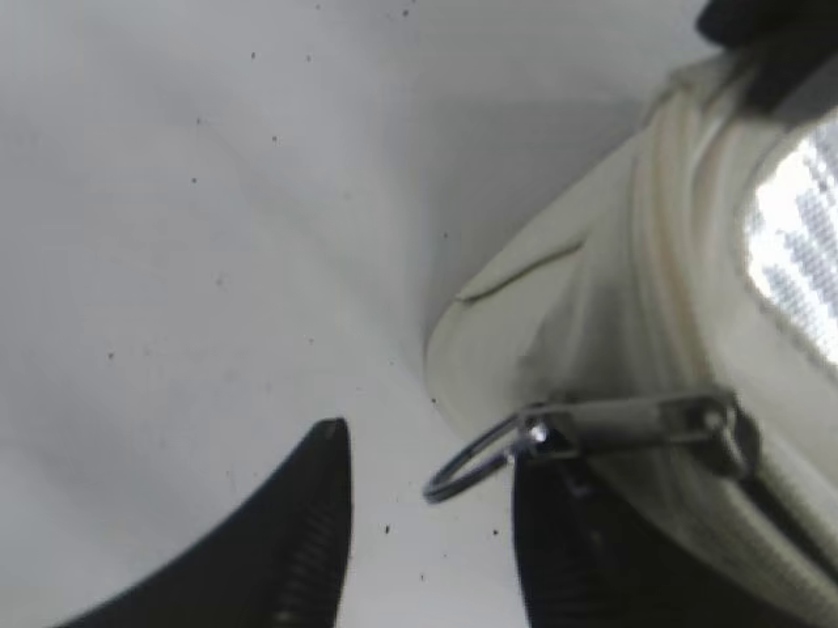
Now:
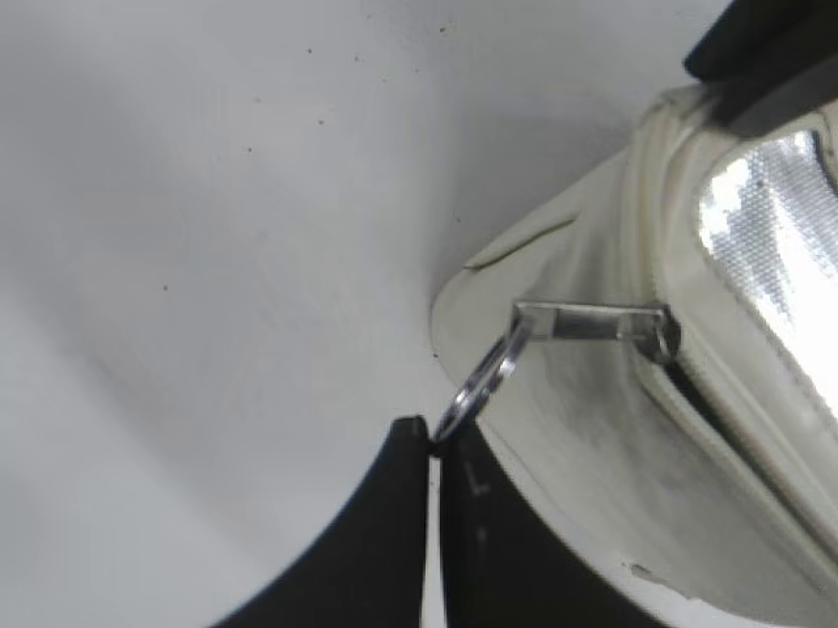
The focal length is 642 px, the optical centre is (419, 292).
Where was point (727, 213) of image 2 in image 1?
[782, 235]
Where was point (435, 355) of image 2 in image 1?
[435, 402]
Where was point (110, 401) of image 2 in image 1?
[55, 506]
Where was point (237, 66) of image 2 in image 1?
[168, 92]
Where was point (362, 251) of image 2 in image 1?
[336, 291]
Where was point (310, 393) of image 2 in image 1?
hidden
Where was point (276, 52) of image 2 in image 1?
[212, 71]
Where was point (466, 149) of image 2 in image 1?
[447, 155]
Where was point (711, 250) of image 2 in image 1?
[767, 291]
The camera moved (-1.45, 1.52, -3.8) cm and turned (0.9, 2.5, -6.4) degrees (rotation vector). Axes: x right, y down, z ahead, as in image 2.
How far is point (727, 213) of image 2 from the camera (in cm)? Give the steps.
Same point in image 1: (782, 235)
Lens distortion: small
Corrected for the turn = (782, 235) rotated by (-0.9, -2.5, 6.4) degrees = (749, 285)
Parallax in y = 285 - 213 = 72 px
Pixels from centre = 285 - 292 = -7 px
Depth = (focal length * move down - pixels from centre * move ahead) / parallax = (642 * 1.52 - (-7) * (-3.8)) / 72 = (975.84 - 26.6) / 72 = 949.24 / 72 = 13.2 cm
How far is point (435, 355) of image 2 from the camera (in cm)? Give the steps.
Same point in image 1: (435, 402)
Lens distortion: small
Corrected for the turn = (435, 402) rotated by (-0.9, -2.5, 6.4) degrees = (394, 412)
Parallax in y = 412 - 355 = 57 px
Pixels from centre = 412 - 292 = 120 px
Depth = (focal length * move down - pixels from centre * move ahead) / parallax = (642 * 1.52 - 120 * (-3.8)) / 57 = (975.84 - (-456)) / 57 = 1431.84 / 57 = 25.1 cm
